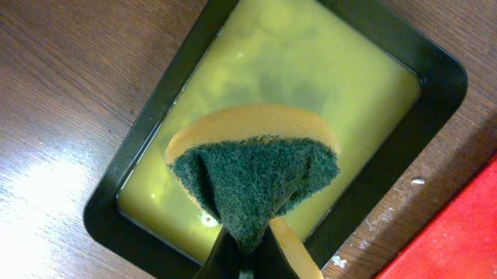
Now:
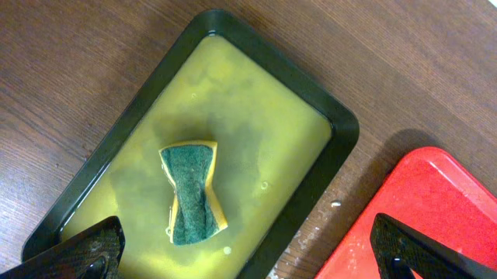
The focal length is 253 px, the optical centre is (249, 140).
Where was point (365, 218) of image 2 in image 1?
[459, 204]
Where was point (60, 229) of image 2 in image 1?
[116, 196]
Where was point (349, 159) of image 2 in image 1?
[444, 126]
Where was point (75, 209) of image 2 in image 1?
[128, 176]
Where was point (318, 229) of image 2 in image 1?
[391, 209]
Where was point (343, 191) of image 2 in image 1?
[429, 165]
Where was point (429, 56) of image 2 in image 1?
out of view
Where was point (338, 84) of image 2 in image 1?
[435, 24]
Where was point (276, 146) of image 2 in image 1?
[344, 109]
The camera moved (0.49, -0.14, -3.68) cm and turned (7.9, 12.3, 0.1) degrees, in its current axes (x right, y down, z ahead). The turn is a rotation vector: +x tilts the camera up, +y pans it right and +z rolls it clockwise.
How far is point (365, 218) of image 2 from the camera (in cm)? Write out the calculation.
Same point in image 1: (459, 204)
Lens distortion: small
Without the rotation = (459, 204) rotated by (-7.9, -12.3, -0.1) degrees = (386, 231)
Disparity in x = 386 - 365 = 21 px
Pixels from centre = 386 - 249 = 137 px
Depth = (focal length * move right - pixels from centre * move ahead) / disparity = (253 * 0.49 - 137 * (-3.68)) / 21 = (123.97 - (-504.16)) / 21 = 628.13 / 21 = 29.9 cm
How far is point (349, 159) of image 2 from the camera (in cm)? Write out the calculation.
Same point in image 1: (444, 126)
Lens distortion: small
Without the rotation = (444, 126) rotated by (-7.9, -12.3, -0.1) degrees = (369, 160)
Disparity in x = 369 - 349 = 20 px
Pixels from centre = 369 - 249 = 120 px
Depth = (focal length * move right - pixels from centre * move ahead) / disparity = (253 * 0.49 - 120 * (-3.68)) / 20 = (123.97 - (-441.6)) / 20 = 565.57 / 20 = 28.3 cm
